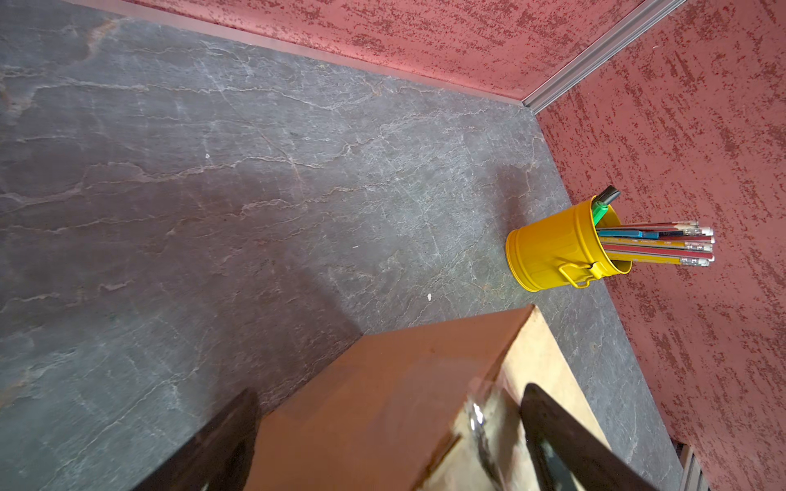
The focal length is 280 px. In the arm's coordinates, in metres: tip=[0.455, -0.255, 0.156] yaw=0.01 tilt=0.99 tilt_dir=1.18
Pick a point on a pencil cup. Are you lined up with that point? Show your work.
Pencil cup: at (555, 253)
Going straight down, the gripper lands at: (288, 387)
Offset right in the image ~ 0.288 m
Offset up in the image ~ 0.135 m
Image right, in the arm's axes = (cos(yaw), sin(yaw)) = (cos(0.01), sin(0.01)) = (1.000, 0.010)
Image up, in the arm's axes = (-sin(yaw), cos(yaw)) = (-0.010, 1.000)
Move = offset right * image right + offset up * image up = 0.288 * (1.000, 0.010) + 0.135 * (-0.010, 1.000) = (0.287, 0.138) m
New position = tip + move = (0.455, -0.255) + (0.287, 0.138) = (0.742, -0.117) m
Length of the move = sqrt(0.287**2 + 0.138**2) = 0.318 m
Lined up (within 0.02 m)? 0.318 >= 0.02, so no
